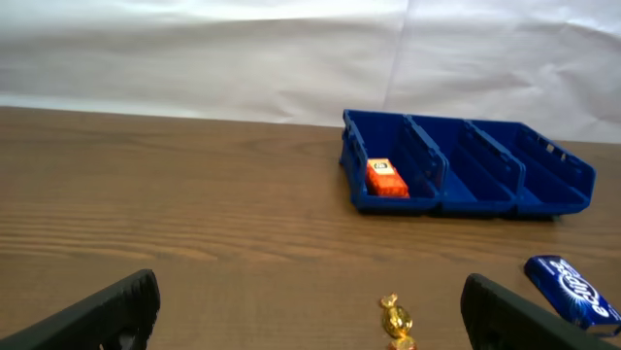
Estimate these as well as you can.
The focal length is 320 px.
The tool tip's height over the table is 16.5 centimetres.
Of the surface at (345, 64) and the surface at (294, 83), the surface at (294, 83) is lower.
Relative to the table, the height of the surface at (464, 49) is 16.4 centimetres.
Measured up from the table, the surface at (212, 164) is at 0.0 centimetres.
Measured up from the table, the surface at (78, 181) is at 0.0 centimetres.
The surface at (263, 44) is 14.2 centimetres above the table.
